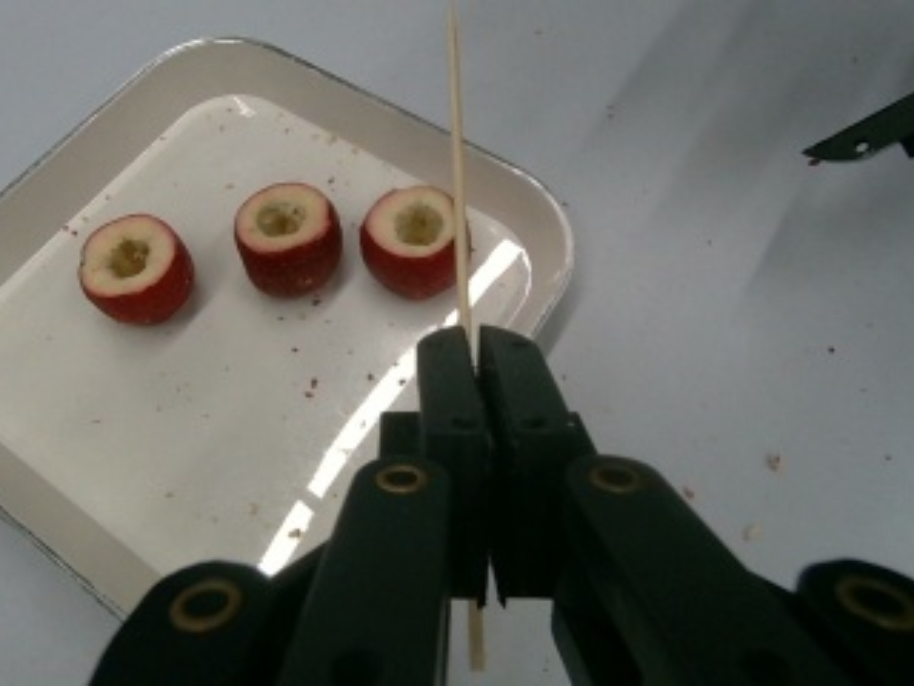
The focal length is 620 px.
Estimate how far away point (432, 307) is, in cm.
17.8
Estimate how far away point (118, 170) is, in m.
0.200
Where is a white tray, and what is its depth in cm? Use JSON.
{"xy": [167, 441], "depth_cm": 16.3}
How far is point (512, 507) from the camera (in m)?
0.075
